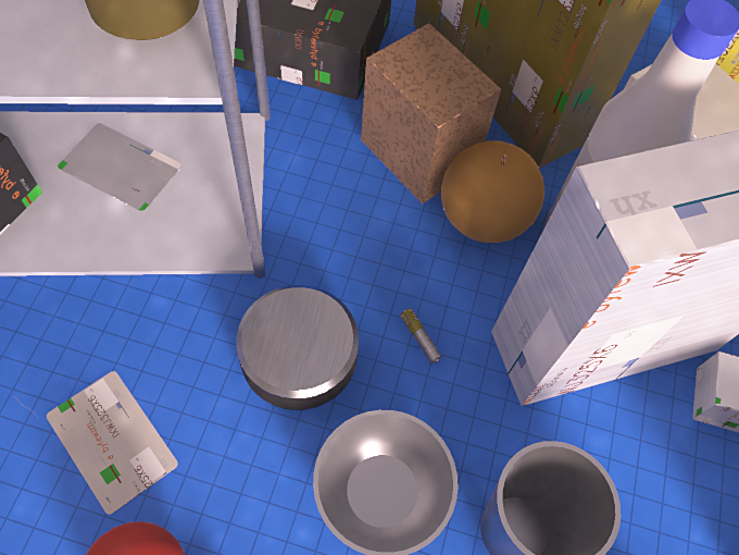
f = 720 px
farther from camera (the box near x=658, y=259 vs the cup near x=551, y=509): The cup.
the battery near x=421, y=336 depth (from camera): 531 millimeters.
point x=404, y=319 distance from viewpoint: 539 millimeters.
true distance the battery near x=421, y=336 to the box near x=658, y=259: 223 millimeters.
